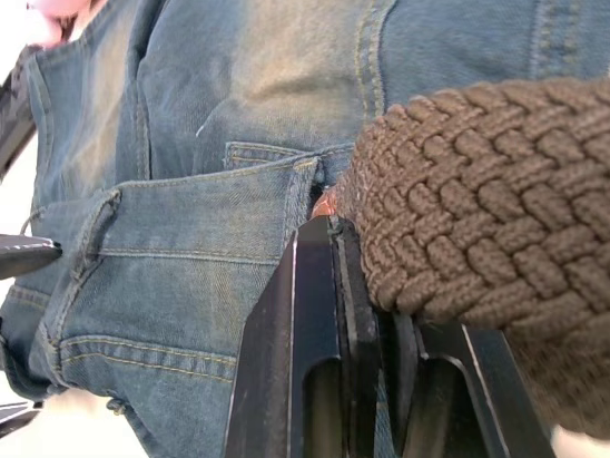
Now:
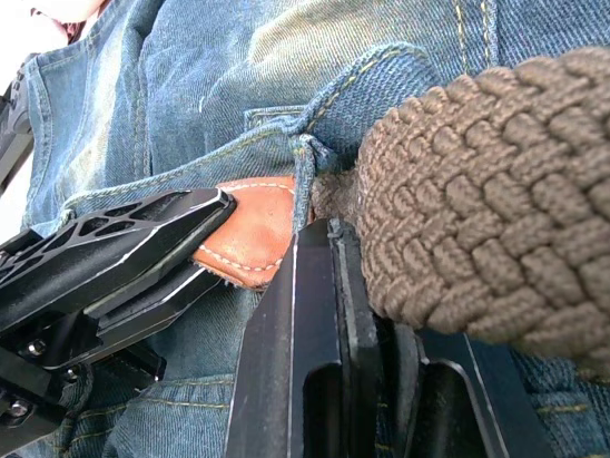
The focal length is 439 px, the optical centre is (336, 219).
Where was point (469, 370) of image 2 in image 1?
on the gripper
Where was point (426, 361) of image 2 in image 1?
on the gripper
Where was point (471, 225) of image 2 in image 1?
moved
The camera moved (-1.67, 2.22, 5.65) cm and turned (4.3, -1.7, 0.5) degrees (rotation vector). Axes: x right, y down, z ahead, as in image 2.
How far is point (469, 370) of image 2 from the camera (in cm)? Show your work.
In image 1: it moves with the camera, so can't triangulate
Depth ≈ 5.7 cm
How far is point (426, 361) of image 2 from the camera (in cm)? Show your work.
In image 1: it moves with the camera, so can't triangulate
Depth ≈ 5.7 cm
